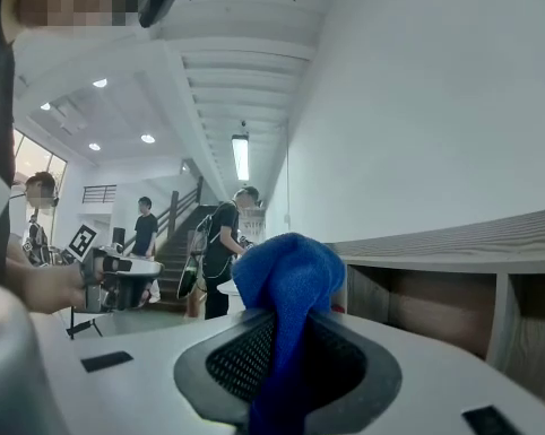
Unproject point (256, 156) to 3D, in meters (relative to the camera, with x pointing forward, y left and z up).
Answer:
(2.822, 0.287, 1.028)

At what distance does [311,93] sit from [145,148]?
372.4cm

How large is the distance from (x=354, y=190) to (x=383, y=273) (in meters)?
0.321

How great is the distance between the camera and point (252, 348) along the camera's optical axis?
0.243 feet

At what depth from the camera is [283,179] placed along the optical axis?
211.2cm

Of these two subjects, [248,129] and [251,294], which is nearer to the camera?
[251,294]

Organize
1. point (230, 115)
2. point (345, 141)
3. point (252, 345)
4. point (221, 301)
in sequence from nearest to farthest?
point (252, 345) → point (345, 141) → point (221, 301) → point (230, 115)

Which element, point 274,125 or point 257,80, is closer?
point 257,80

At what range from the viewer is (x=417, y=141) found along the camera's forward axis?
11.52 inches

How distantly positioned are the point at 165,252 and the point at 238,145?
10.215ft

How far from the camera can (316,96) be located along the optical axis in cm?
100.0

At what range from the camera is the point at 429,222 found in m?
0.267

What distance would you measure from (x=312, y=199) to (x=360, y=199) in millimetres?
500

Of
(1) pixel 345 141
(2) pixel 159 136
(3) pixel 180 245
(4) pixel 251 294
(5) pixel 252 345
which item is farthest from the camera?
(3) pixel 180 245

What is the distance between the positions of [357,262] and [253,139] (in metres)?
2.471

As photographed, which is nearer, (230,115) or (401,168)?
(401,168)

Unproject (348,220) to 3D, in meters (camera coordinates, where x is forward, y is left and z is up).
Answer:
(0.606, -0.289, -0.011)

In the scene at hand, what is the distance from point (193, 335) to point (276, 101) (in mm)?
2158

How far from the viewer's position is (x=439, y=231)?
23.6cm

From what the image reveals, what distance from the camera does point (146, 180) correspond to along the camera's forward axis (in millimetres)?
3541

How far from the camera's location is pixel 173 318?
89.01 inches

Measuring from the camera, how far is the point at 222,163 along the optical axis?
3051 mm

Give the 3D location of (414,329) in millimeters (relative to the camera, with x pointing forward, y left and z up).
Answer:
(259, -314, -253)
